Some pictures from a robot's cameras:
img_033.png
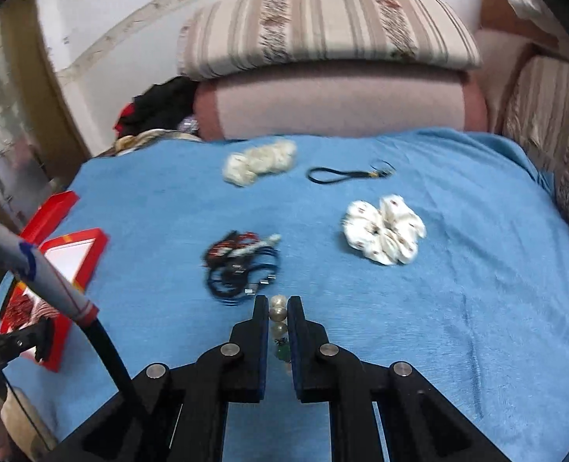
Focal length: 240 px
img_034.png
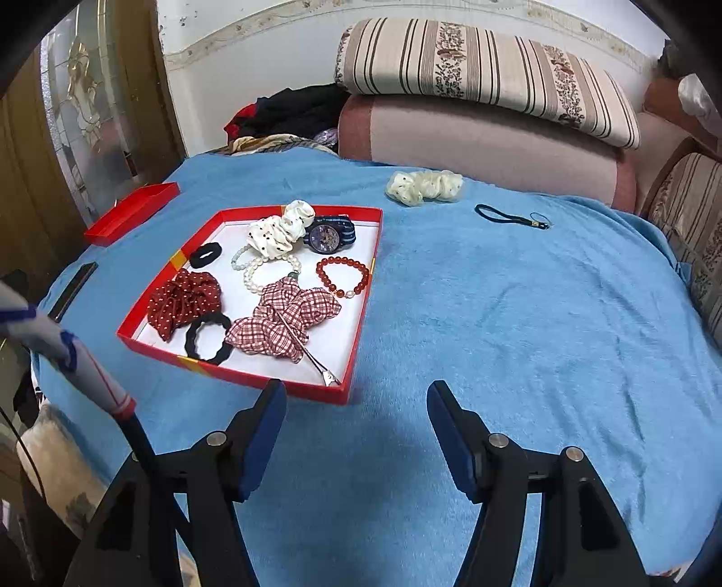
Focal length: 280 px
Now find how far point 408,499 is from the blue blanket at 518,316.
20.9 cm
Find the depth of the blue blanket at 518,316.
25.7 cm
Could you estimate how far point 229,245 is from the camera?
35.7 cm
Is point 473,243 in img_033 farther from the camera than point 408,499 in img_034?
Yes
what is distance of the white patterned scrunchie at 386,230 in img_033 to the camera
24.9 cm
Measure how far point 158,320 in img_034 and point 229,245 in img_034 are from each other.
15.9 cm
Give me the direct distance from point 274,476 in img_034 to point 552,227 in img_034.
50.3 cm
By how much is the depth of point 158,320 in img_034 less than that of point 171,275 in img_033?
4.1 cm
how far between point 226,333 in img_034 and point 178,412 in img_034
9.0 cm
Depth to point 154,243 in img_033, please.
32.8 cm
